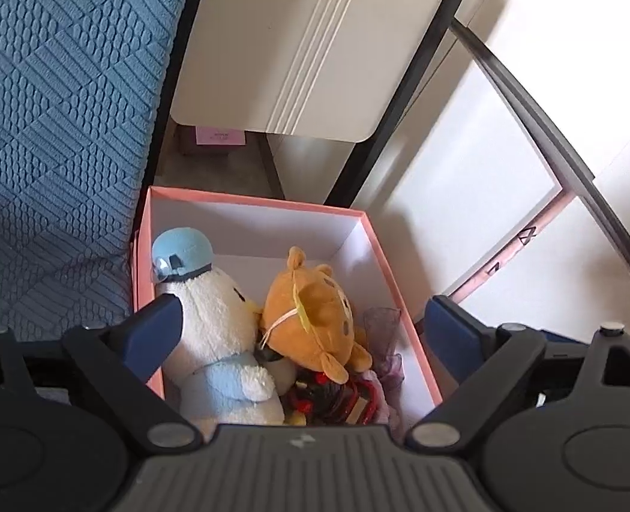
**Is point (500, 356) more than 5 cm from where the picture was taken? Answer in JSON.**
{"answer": true}

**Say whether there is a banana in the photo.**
No, there is no banana in view.

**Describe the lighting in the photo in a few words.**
Bright, with some soft shadows.

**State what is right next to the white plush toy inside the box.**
An orange plush toy with small round ears is right next to the white plush toy in the box.

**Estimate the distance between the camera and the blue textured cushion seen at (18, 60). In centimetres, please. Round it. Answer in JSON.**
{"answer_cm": 33}

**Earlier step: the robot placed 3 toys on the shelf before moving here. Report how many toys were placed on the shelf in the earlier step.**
In the earlier step, 3 toys were placed on the shelf.

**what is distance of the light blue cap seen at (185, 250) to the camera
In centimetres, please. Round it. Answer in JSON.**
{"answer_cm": 42}

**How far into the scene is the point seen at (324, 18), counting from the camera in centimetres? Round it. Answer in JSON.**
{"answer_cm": 43}

